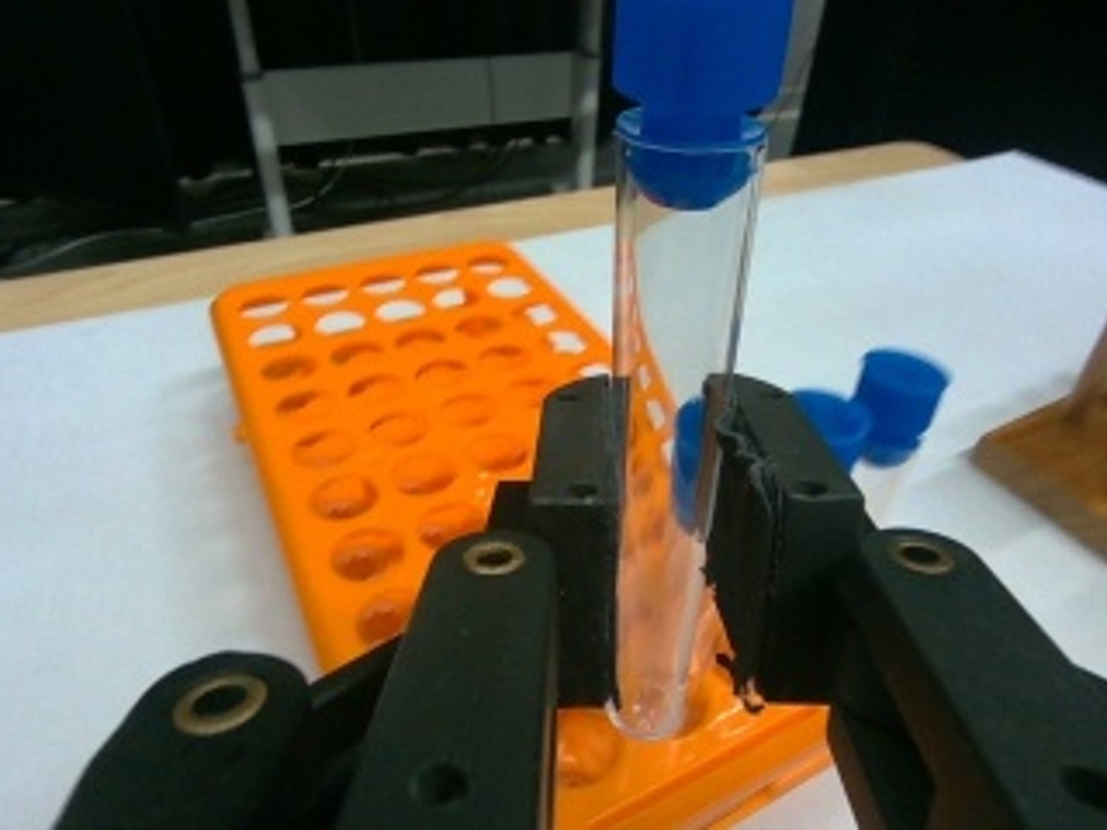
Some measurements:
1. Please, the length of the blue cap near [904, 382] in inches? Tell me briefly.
Looks like 0.9 inches.
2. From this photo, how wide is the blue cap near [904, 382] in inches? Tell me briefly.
About 0.6 inches across.
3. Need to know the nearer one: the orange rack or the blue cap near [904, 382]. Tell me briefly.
Closer: the blue cap
